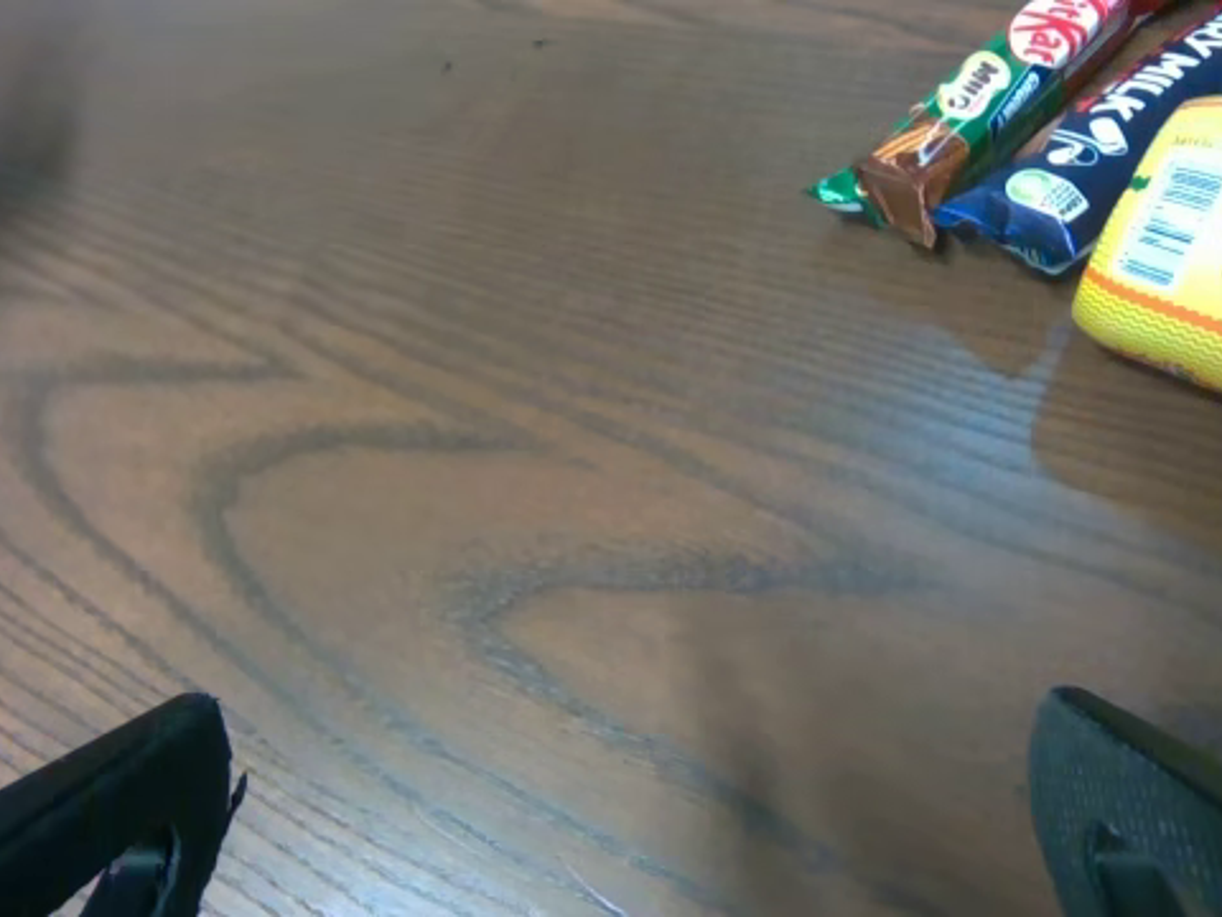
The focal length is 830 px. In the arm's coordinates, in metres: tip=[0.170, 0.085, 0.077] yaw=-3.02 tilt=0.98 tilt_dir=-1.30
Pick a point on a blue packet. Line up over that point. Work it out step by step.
Blue packet: at (1039, 205)
Going straight down, the gripper lands at: (711, 842)
Gap right in the picture ~ 0.091 m
Gap up in the picture ~ 0.137 m
Picture right, in the arm's axes = (cos(yaw), sin(yaw)) = (cos(-3.02), sin(-3.02)) = (-0.993, -0.121)
Picture up, in the arm's axes = (-sin(yaw), cos(yaw)) = (0.121, -0.993)
Move = gap right * picture right + gap up * picture up = 0.091 * (-0.993, -0.121) + 0.137 * (0.121, -0.993) = (-0.074, -0.147) m
Goal = tip + move = (0.170, 0.085) + (-0.074, -0.147) = (0.096, -0.062) m
Distance to move = sqrt((-0.074)**2 + (-0.147)**2) = 0.165 m
Lined up before the move (within 0.02 m)? 0.165 >= 0.02, so no
